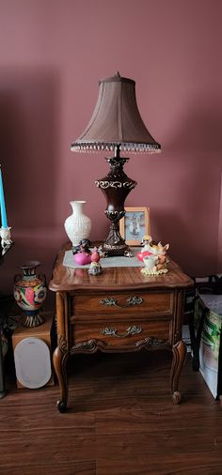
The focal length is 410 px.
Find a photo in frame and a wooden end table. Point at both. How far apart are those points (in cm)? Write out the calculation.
Photo in frame: pixel (134, 225), depth ~ 214.6 cm
Wooden end table: pixel (117, 314), depth ~ 169.9 cm
Offset in the image plane ~ 39.7 cm
Depth offset = 214.6 - 169.9 = 44.7 cm
Straight-line distance = sqrt(offset in the image plane**2 + depth offset**2) = sqrt(39.7**2 + 44.7**2) = 59.8 cm
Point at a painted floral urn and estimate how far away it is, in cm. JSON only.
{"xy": [30, 293], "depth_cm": 196.0}
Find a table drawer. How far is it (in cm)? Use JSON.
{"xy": [122, 303], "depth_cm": 169.1}
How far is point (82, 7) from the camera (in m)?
2.067
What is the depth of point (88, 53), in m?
2.110
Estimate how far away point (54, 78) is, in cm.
211.6
